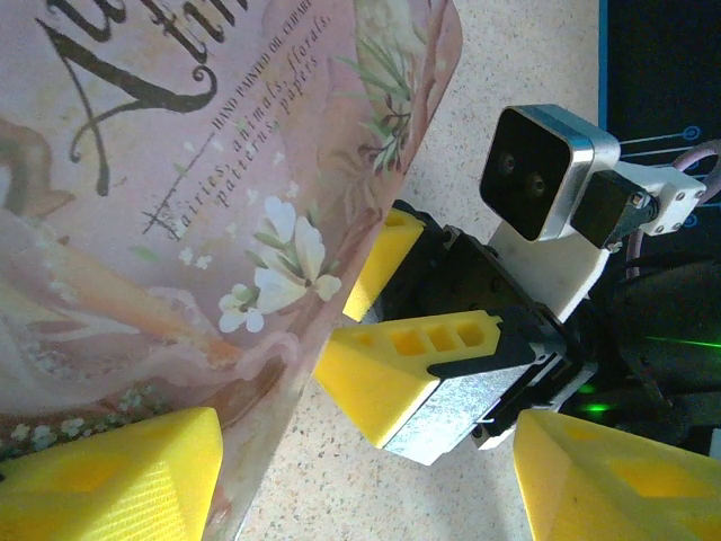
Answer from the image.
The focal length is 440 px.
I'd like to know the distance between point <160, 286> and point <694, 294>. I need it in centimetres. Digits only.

19.5

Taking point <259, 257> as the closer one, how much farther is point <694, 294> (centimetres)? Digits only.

6.7

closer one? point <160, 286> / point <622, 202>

point <160, 286>

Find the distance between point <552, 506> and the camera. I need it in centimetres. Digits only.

7.6

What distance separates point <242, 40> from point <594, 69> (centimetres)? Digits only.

58.0

